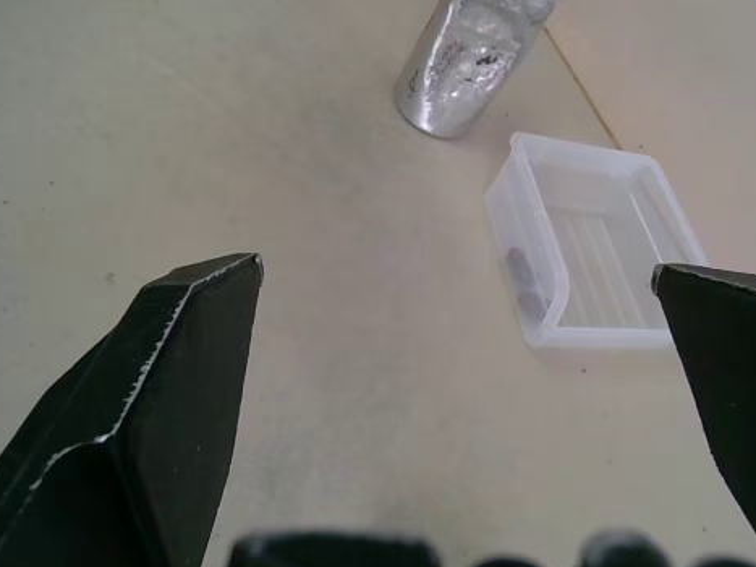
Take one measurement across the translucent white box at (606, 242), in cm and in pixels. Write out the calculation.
True size ≈ 10.5 cm
Edges: (496, 240), (698, 245)
Size in pixels = sqrt((698 - 496)^2 + (245 - 240)^2) = 202 px
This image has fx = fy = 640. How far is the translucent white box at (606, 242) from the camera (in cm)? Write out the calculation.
Distance from the camera = focal length * true size / size in pixels = 640 * 10.5 / 202 = 33.3 cm
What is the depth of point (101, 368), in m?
0.064
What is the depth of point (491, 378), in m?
0.279
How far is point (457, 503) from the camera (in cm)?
23.9
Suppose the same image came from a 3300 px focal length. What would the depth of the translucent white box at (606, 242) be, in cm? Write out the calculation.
Distance from the camera = focal length * true size / size in pixels = 3300 * 10.5 / 202 = 171.5 cm
